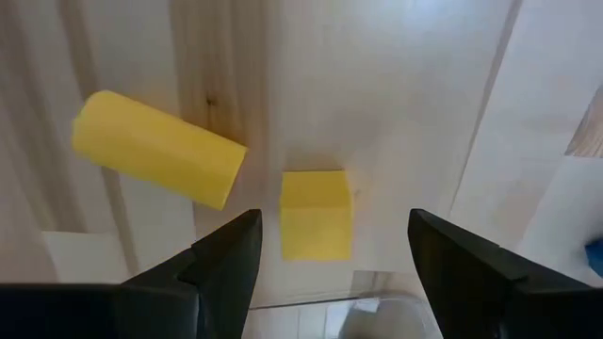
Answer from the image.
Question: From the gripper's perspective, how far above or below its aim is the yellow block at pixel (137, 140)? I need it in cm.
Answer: up: 2.6 centimetres

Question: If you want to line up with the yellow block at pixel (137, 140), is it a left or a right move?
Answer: left

